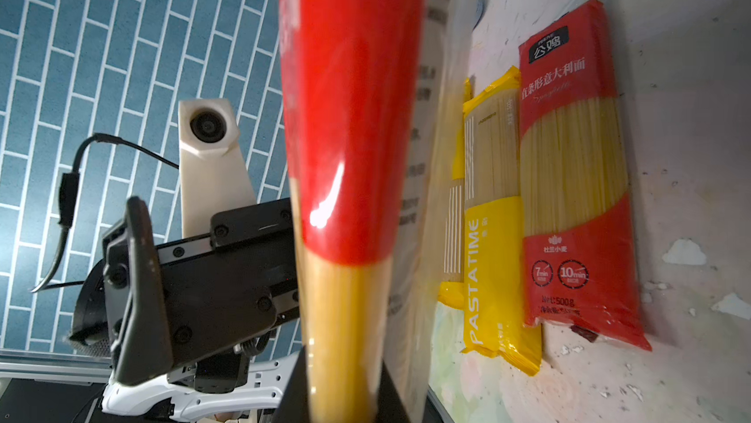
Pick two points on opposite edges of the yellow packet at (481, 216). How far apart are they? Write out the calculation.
Real span ≈ 29.3 cm
Edges: (472, 99), (493, 357)
Apparent span = sqrt((493 - 472)^2 + (357 - 99)^2) = 259 px
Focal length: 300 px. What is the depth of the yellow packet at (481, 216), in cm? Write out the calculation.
Depth = focal length * real span / apparent span = 300 * 29.3 / 259 = 33.9 cm
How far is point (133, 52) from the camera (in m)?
0.547
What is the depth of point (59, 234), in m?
0.563
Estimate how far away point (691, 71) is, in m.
0.228
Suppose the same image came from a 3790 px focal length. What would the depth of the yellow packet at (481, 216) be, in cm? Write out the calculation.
Depth = focal length * real span / apparent span = 3790 * 29.3 / 259 = 428.8 cm
